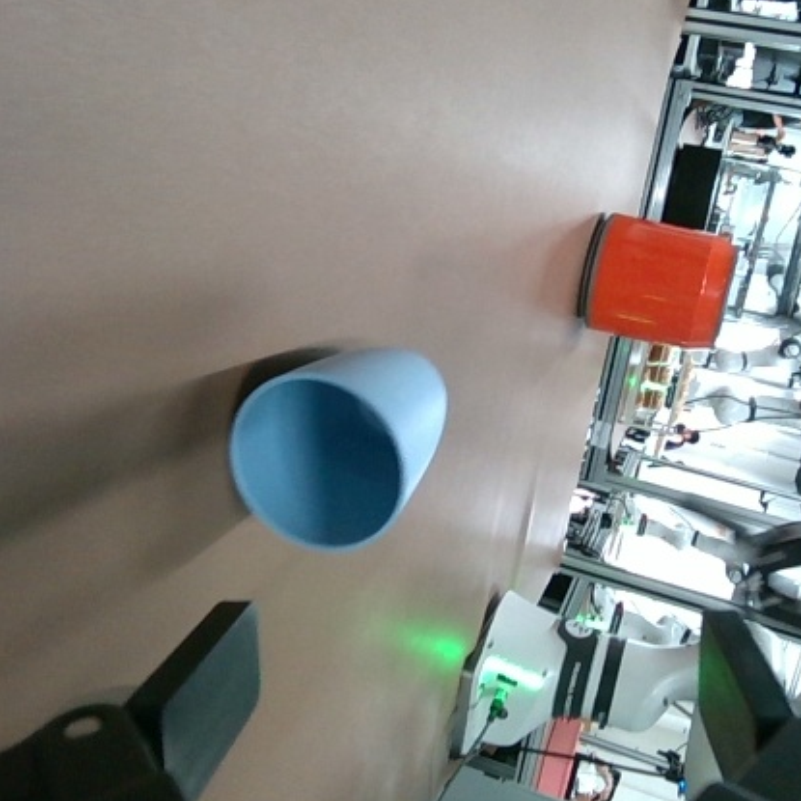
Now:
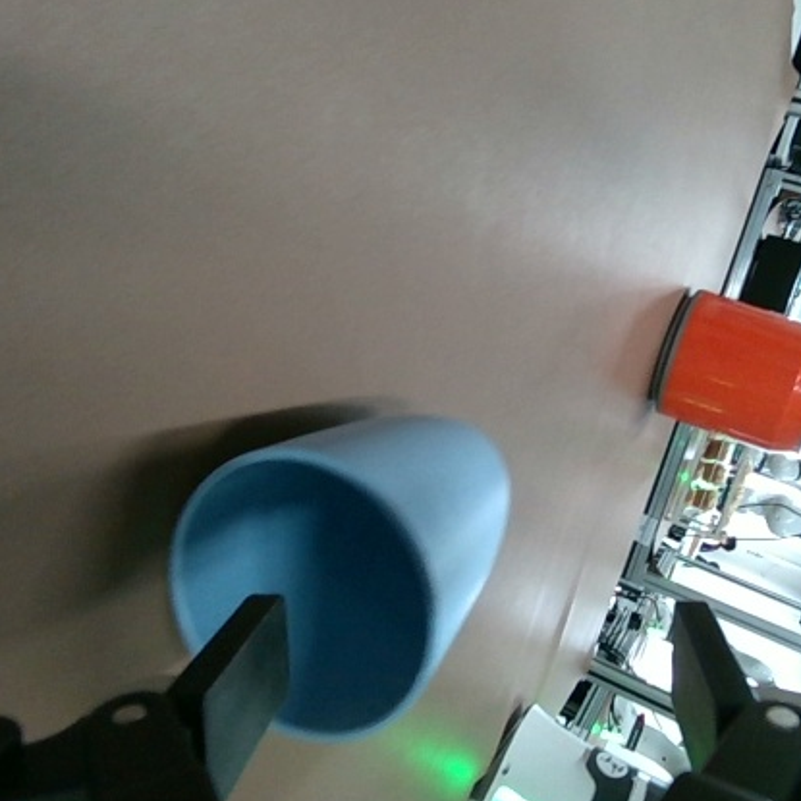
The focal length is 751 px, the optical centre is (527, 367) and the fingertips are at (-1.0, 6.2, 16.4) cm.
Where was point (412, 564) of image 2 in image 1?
[393, 450]
